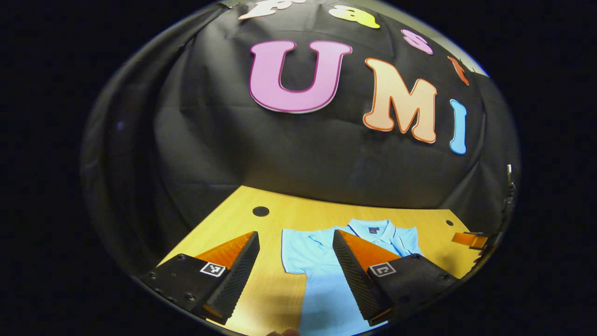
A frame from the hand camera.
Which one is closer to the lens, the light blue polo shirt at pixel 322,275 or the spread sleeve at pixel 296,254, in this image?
the light blue polo shirt
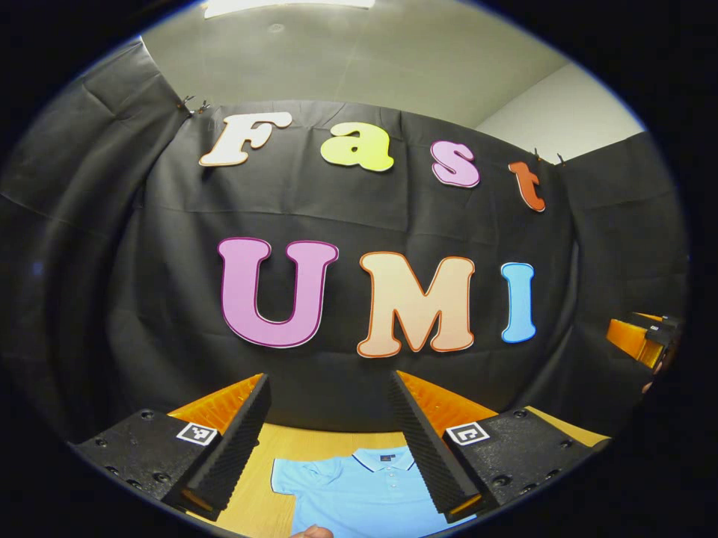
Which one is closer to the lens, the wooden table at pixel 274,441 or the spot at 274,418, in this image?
the wooden table at pixel 274,441
